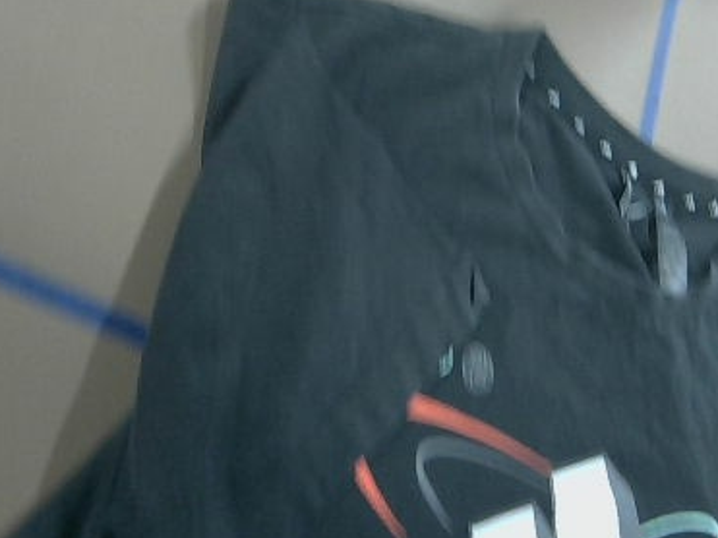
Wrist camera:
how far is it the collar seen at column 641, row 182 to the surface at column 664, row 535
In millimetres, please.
Close to 183 millimetres.
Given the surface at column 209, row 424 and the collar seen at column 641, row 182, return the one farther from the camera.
The collar seen at column 641, row 182 is further.
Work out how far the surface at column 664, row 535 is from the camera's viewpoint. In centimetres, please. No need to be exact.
It's roughly 45 centimetres from the lens.
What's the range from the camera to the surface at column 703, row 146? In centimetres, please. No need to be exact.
Somewhere near 53 centimetres.
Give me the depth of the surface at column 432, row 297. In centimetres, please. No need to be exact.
Somewhere near 41 centimetres.
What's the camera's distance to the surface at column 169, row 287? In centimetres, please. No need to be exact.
I'd estimate 36 centimetres.
